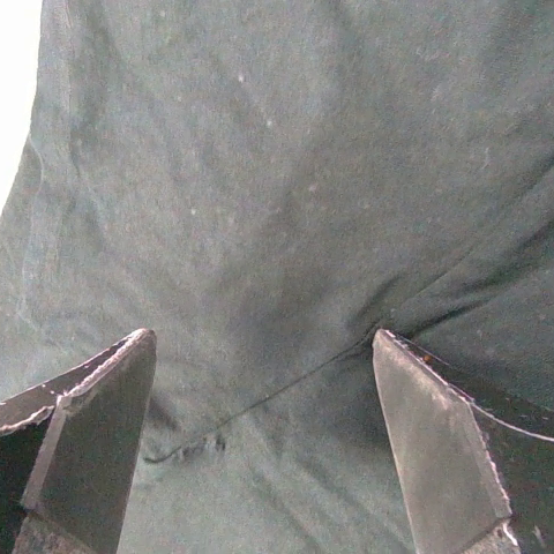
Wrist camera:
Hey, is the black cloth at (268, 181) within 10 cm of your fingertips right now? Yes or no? Yes.
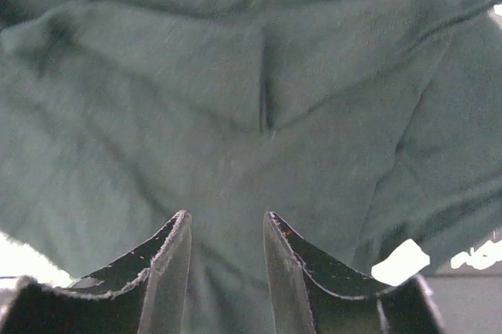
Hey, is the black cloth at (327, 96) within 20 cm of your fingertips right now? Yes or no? Yes.
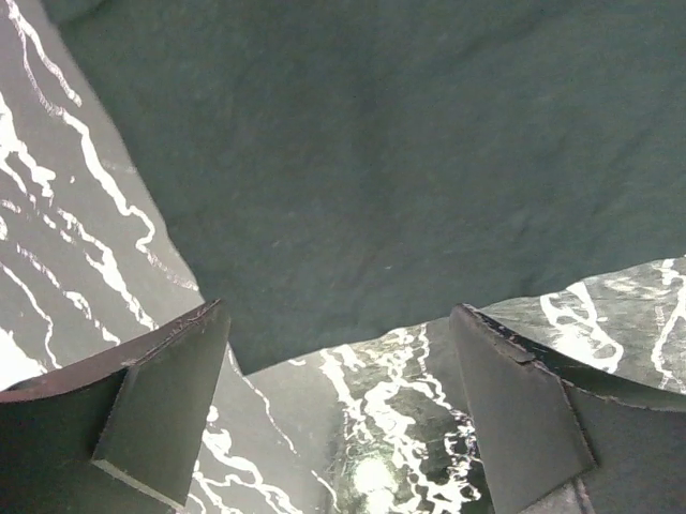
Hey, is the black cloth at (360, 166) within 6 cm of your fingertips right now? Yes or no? No.
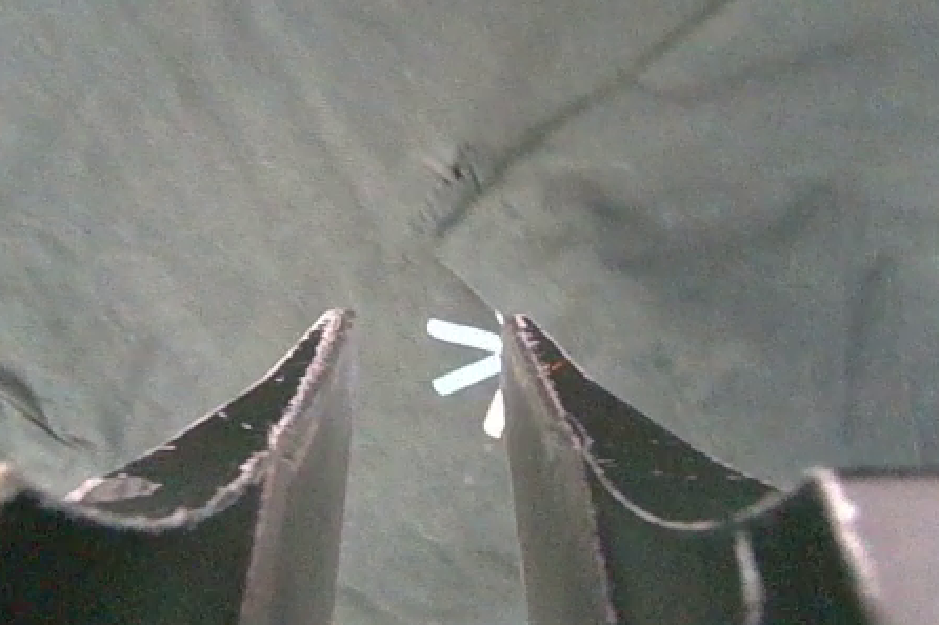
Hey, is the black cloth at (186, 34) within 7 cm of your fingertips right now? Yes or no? No.
